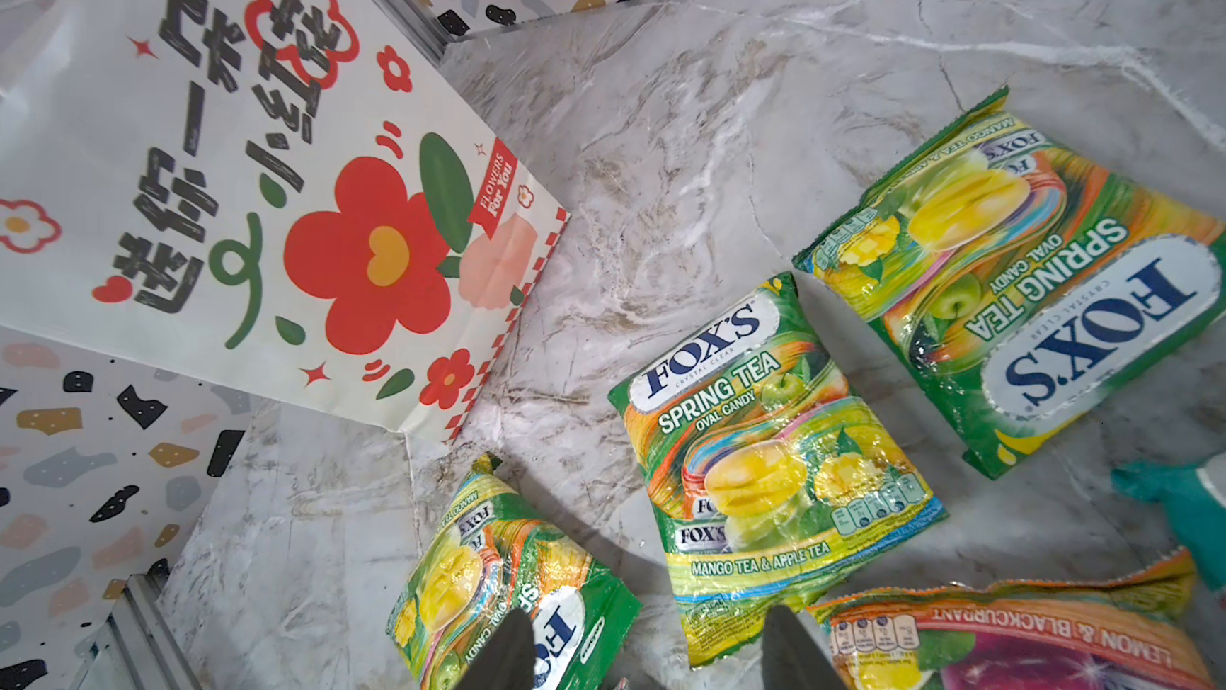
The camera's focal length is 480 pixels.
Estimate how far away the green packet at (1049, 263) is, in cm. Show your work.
Real size ≈ 14.5 cm
Edges: (945, 129), (1136, 376)
Size in the image = √((1136 − 945)² + (376 − 129)²) = 312 px
Depth = focal length × real size ÷ size in the image = 480 × 14.5 ÷ 312 = 22.3 cm
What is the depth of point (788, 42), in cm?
37.1
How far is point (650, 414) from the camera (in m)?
0.274
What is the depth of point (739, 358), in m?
0.260
